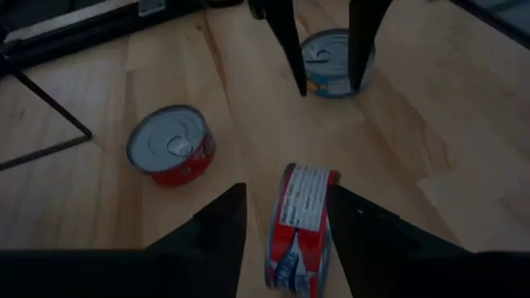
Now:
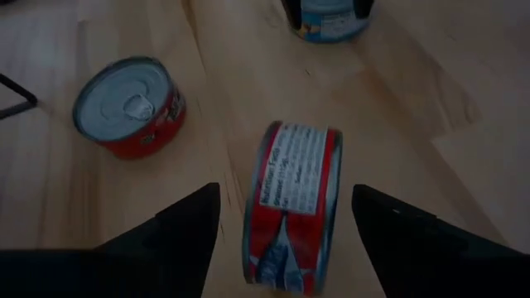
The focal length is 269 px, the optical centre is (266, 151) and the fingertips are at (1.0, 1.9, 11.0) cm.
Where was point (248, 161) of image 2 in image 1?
[267, 195]
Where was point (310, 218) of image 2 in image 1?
[315, 234]
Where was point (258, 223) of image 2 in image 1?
[278, 237]
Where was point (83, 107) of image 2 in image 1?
[134, 142]
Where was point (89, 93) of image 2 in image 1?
[139, 132]
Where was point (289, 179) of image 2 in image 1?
[300, 205]
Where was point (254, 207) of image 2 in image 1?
[275, 225]
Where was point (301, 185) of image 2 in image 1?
[309, 210]
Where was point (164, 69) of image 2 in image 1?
[201, 116]
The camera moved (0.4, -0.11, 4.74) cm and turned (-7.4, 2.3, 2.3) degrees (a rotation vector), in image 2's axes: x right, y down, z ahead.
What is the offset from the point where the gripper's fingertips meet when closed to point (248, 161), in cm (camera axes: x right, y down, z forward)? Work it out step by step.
Match in image 1: (267, 195)
Lens distortion: small
Without the rotation = (267, 195) rotated by (7.4, -2.3, -2.3) degrees = (257, 160)
Parallax in x = 257 - 248 = 9 px, too small to triangulate
Depth by eye: about 20.8 cm
Right of the camera = (x - centre x) * depth / focal length = (248 - 266) * 20.8 / 269 = -1.4 cm
Down from the camera = (y - centre y) * depth / focal length = (161 - 151) * 20.8 / 269 = 0.8 cm
Offset = (right, down, depth) - fingertips = (-1.4, 0.8, 20.8) - (1.0, 1.9, 11.0) = (-2.4, -1.1, 9.8) cm
Is that point where the fingertips would close? no
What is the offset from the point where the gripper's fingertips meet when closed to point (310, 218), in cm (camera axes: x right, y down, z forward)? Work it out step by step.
Match in image 1: (315, 234)
Lens distortion: small
Without the rotation = (315, 234) rotated by (7.4, -2.3, -2.3) degrees = (305, 195)
Parallax in y = 195 - 218 = -23 px
Pixels from centre = 195 - 151 = 44 px
Depth = (focal length * move down - pixels from centre * move ahead) / parallax = (269 * (-0.11) - 44 * 4.74) / (-23) = (-29.59 - 208.56) / (-23) = -238.15 / (-23) = 10.4 cm
Right of the camera = (x - centre x) * depth / focal length = (310 - 266) * 10.4 / 269 = 1.7 cm
Down from the camera = (y - centre y) * depth / focal length = (218 - 151) * 10.4 / 269 = 2.6 cm
Offset = (right, down, depth) - fingertips = (1.7, 2.6, 10.4) - (1.0, 1.9, 11.0) = (0.7, 0.7, -0.6) cm
Is that point where the fingertips would close? yes
